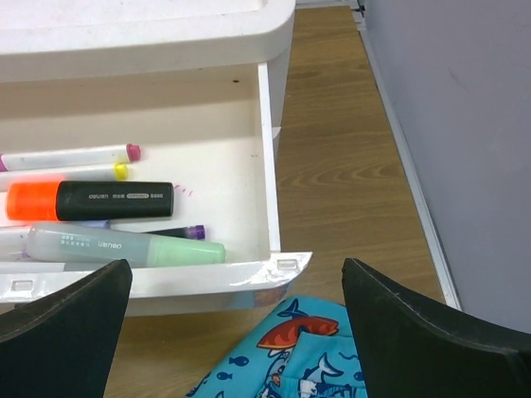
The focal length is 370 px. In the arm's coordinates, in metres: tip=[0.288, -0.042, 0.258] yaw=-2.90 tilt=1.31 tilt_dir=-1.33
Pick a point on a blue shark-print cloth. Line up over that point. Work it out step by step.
Blue shark-print cloth: pixel (290, 387)
Where the gripper would land: (236, 284)
Gap right in the image ≈ 0.043 m
Gap up in the image ≈ -0.042 m
Image right, in the arm's axes = (cos(yaw), sin(yaw)) = (cos(-2.90), sin(-2.90)) = (-0.971, -0.239)
Image up, in the arm's axes = (-sin(yaw), cos(yaw)) = (0.239, -0.971)
Move = gap right · image right + gap up · image up = 0.043 · (-0.971, -0.239) + (-0.042) · (0.239, -0.971) = (-0.052, 0.031) m
New position = tip + move = (0.288, -0.042) + (-0.052, 0.031) = (0.236, -0.011) m
Distance to move = √((-0.052)² + 0.031²) = 0.061 m
Lined up already (within 0.02 m)? 0.061 ≥ 0.02, so no
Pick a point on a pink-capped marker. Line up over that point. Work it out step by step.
Pink-capped marker: pixel (126, 153)
Where the gripper would land: (236, 284)
Gap right in the image ≈ -0.078 m
Gap up in the image ≈ 0.105 m
Image right, in the arm's axes = (cos(yaw), sin(yaw)) = (cos(-2.90), sin(-2.90)) = (-0.971, -0.239)
Image up, in the arm's axes = (-sin(yaw), cos(yaw)) = (0.239, -0.971)
Move = gap right · image right + gap up · image up = -0.078 · (-0.971, -0.239) + 0.105 · (0.239, -0.971) = (0.101, -0.083) m
New position = tip + move = (0.288, -0.042) + (0.101, -0.083) = (0.389, -0.125) m
Distance to move = √(0.101² + (-0.083)²) = 0.131 m
Lined up already (within 0.02 m)? 0.131 ≥ 0.02, so no
